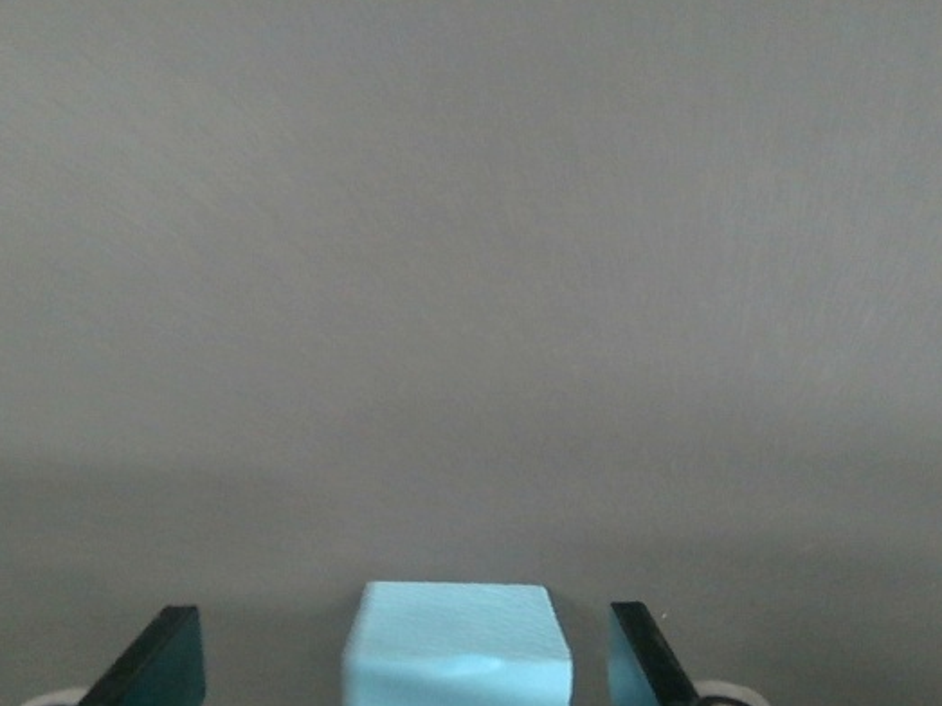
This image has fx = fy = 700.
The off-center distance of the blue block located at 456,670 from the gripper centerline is 1.1cm right.
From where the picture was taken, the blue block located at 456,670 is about 20.2cm away.
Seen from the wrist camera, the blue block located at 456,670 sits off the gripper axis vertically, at 2.4cm down.
